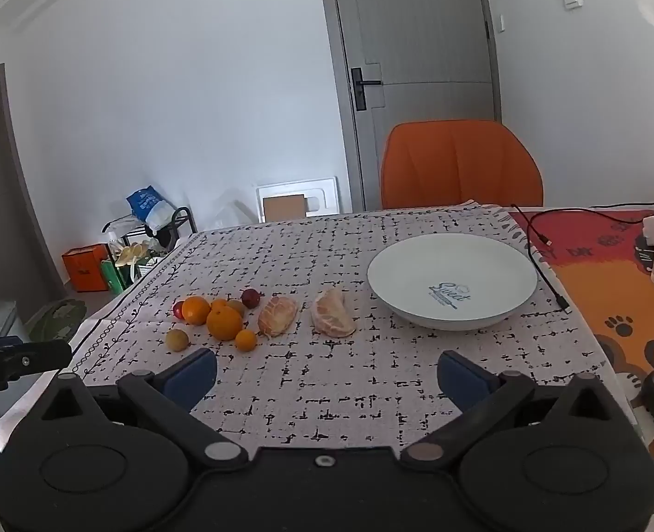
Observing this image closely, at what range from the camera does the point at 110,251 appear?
2.060m

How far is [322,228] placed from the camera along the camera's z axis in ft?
2.160

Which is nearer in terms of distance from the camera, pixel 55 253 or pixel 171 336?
pixel 171 336

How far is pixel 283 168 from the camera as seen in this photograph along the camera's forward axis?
191.1 centimetres

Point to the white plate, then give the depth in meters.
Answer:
(408, 265), 0.456 meters

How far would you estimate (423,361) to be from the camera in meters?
0.319

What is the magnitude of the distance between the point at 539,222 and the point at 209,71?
1.841 metres

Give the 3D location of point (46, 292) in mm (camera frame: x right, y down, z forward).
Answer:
(-2361, 219, 2184)

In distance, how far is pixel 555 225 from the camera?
556 mm

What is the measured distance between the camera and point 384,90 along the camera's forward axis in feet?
5.407

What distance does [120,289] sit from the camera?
2.165 metres

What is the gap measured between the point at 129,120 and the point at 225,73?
0.728m

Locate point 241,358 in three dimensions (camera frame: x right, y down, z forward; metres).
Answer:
(-0.094, 0.101, 0.362)

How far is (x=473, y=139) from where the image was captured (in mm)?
887

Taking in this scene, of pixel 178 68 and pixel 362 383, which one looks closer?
pixel 362 383

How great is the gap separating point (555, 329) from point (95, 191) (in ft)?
8.785

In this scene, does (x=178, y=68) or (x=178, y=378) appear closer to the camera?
(x=178, y=378)

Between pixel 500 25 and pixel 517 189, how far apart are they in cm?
116.7
